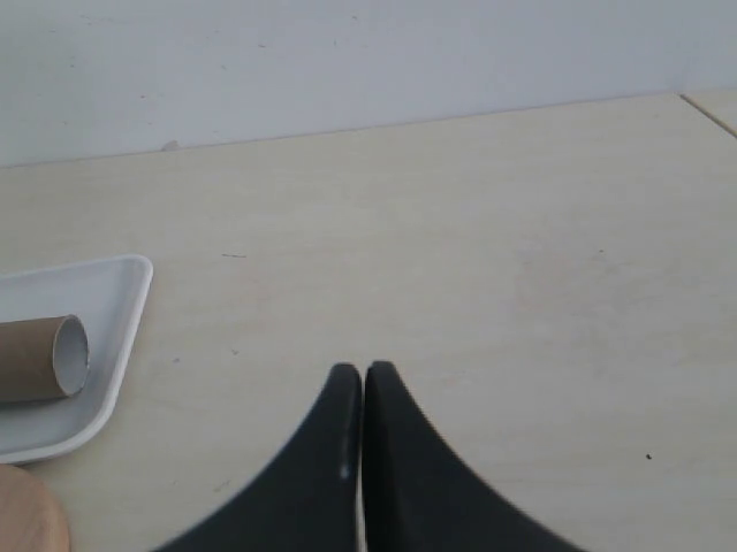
[request] How far is pixel (527, 267) from me, looking through this camera? Reply in plain English.
[reply] The range from the camera to pixel (527, 267) is 421 millimeters.
[request] Distance from camera to pixel (272, 86) minus distance to pixel (214, 323): what is it? Reply in plain English.
[reply] The distance from the camera to pixel (272, 86) minus the distance to pixel (214, 323) comes out to 231 millimeters.
[request] In this photo, does pixel (451, 530) lie less than 130 millimeters from the point the shot was taken from? Return a boolean.
[reply] true
[request] Pixel (214, 323) from pixel (272, 86), distance? Reply in plain English.
[reply] In the real scene, pixel (214, 323) and pixel (272, 86) are separated by 331 millimeters, point to point.
